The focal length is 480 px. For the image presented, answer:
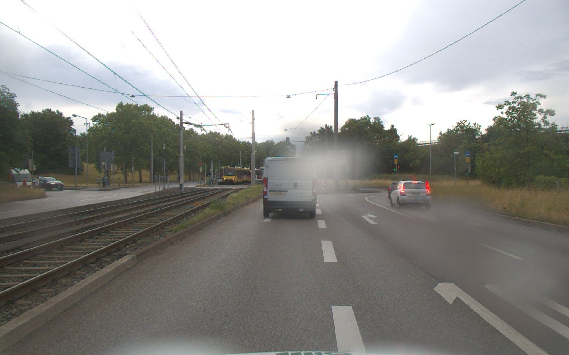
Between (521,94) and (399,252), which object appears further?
(521,94)

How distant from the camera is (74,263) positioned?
30.7 feet

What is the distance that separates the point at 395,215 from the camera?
67.0ft

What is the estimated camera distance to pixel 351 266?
27.3 feet

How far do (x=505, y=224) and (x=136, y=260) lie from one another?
13002 millimetres

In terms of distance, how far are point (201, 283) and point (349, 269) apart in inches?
103

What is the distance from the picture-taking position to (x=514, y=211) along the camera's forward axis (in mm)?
19453

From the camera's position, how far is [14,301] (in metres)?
6.23

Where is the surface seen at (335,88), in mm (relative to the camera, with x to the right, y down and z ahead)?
(5299, -9316, 54092)

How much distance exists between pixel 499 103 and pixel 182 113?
3814 centimetres

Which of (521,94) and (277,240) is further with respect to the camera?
(521,94)

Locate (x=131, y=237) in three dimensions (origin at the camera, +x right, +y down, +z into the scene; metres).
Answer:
(-4.36, 1.65, 13.20)

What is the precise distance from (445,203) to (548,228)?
1228cm

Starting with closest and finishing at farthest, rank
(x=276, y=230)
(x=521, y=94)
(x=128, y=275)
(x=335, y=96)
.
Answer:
(x=128, y=275)
(x=276, y=230)
(x=521, y=94)
(x=335, y=96)

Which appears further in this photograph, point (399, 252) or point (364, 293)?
point (399, 252)

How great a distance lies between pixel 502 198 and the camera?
22.4m

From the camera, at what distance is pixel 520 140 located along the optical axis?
2585 cm

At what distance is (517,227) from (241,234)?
9.25 meters

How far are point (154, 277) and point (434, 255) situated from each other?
5.68m

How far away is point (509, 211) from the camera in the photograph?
1987 centimetres

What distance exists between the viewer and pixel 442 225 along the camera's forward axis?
16259mm

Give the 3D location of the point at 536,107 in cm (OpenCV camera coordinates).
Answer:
(1304, -336, 2520)

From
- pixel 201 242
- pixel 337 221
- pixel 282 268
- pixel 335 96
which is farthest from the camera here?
pixel 335 96
